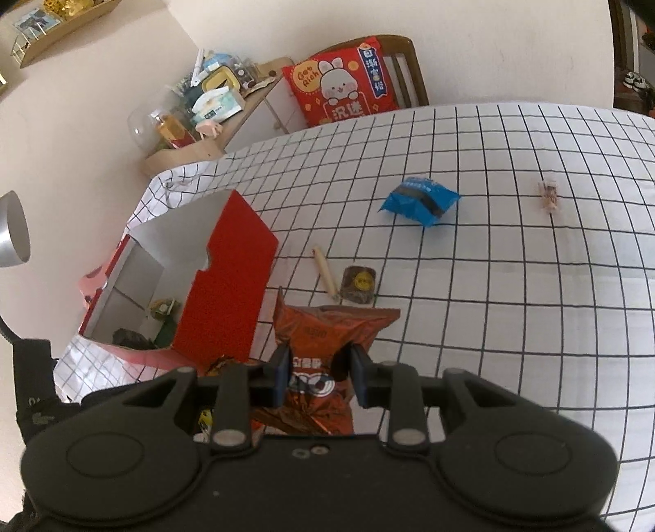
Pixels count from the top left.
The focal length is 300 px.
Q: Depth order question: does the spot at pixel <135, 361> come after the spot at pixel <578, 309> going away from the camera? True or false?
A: true
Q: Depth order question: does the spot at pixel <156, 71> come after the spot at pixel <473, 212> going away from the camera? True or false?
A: true
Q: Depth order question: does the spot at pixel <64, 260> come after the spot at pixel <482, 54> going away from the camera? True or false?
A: false
